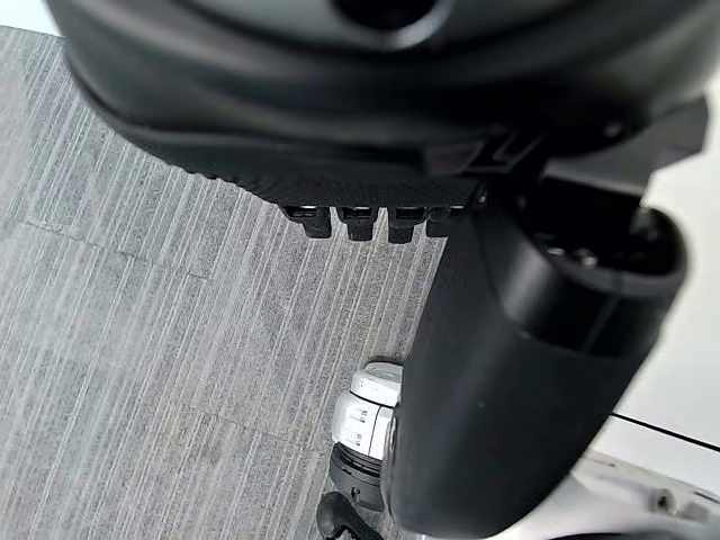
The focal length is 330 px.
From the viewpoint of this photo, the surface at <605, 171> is 5.3 centimeters away.
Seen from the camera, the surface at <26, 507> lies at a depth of 62.4 centimeters.
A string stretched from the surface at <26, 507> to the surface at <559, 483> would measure 96.9 centimeters.
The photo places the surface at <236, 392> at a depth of 62.2 centimeters.
